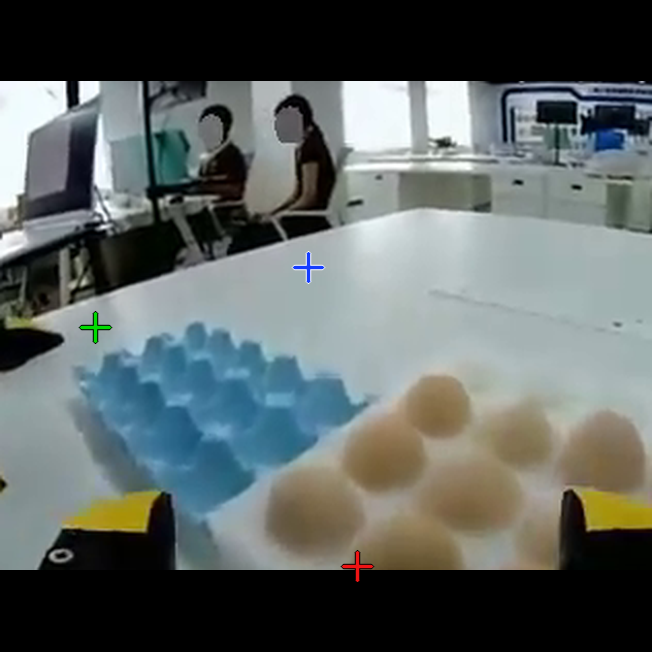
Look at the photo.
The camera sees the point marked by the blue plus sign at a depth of 73.2cm.
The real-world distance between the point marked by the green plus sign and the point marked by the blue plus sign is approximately 36.0cm.
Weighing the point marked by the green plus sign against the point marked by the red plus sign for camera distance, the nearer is the point marked by the red plus sign.
